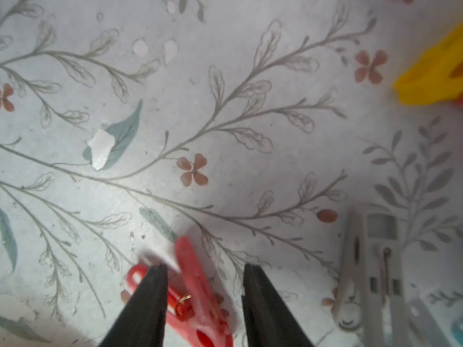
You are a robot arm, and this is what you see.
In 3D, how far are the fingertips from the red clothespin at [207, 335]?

1.3 inches

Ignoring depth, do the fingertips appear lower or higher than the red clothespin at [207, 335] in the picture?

higher

